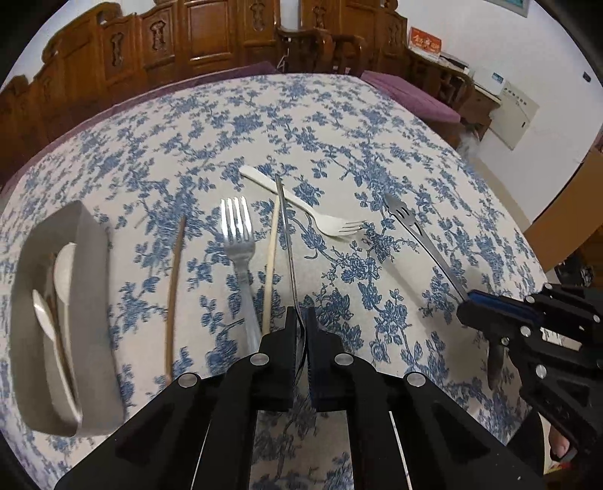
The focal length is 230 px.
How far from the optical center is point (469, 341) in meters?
0.165

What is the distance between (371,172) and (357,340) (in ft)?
0.662

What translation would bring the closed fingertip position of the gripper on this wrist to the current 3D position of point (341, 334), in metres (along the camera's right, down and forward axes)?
(0.030, 0.024, 0.034)

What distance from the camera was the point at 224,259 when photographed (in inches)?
7.40

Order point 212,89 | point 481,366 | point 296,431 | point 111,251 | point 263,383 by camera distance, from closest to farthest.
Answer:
point 263,383 → point 296,431 → point 481,366 → point 111,251 → point 212,89

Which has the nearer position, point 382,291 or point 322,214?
point 382,291

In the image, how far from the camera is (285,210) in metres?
0.216

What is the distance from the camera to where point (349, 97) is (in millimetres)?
406

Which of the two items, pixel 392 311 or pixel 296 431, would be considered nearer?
pixel 296 431

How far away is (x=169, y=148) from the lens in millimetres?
266

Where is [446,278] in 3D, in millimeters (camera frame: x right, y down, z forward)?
(144, 22, 198)

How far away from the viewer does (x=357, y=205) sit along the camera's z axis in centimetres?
23.3

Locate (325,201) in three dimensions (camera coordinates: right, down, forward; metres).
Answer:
(0.024, -0.056, 0.230)

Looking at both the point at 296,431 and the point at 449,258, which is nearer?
the point at 296,431

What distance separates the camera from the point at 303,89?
40.5cm

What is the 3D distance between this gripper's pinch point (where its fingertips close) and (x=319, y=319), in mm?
44

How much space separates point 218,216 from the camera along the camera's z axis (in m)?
0.210

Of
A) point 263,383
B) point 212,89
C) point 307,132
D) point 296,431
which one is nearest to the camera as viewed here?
point 263,383

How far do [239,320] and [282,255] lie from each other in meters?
0.065

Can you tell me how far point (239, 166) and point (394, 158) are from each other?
0.210m

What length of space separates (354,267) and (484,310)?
4.46 inches

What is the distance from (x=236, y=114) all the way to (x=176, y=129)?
4.03 inches

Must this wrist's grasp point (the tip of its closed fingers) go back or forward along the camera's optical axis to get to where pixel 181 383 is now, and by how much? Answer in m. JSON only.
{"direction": "back", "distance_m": 0.067}

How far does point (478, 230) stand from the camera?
24.0cm

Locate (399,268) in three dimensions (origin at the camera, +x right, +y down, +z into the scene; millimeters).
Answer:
(90, 11, 199)

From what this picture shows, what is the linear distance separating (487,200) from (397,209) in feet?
0.945

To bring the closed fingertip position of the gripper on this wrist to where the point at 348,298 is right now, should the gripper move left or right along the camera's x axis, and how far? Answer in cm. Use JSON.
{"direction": "right", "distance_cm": 3.8}
